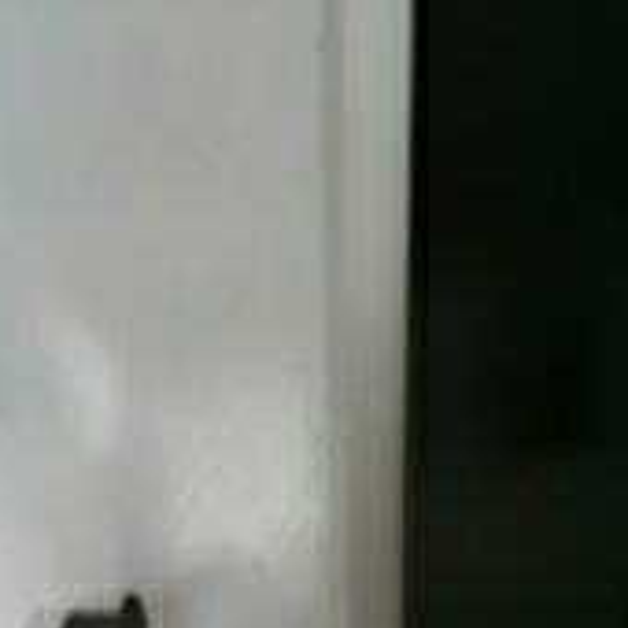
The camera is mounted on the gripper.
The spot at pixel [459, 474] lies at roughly 8.6 cm from the camera.
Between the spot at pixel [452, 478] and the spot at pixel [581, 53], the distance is 4.1 cm.
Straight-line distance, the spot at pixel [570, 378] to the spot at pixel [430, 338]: 2.8 cm.
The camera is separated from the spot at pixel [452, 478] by 8.6 cm.
